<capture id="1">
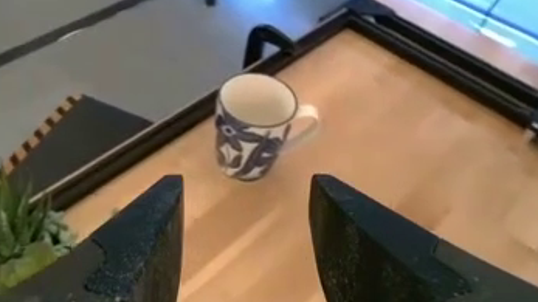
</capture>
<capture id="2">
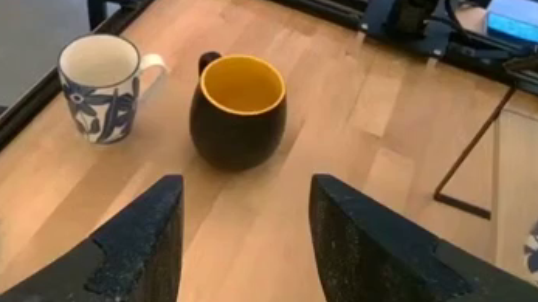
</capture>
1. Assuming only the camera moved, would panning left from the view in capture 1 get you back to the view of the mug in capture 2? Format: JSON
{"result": "no"}
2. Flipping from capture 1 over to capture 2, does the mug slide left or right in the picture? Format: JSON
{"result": "left"}
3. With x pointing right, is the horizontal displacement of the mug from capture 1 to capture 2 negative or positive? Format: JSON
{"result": "negative"}
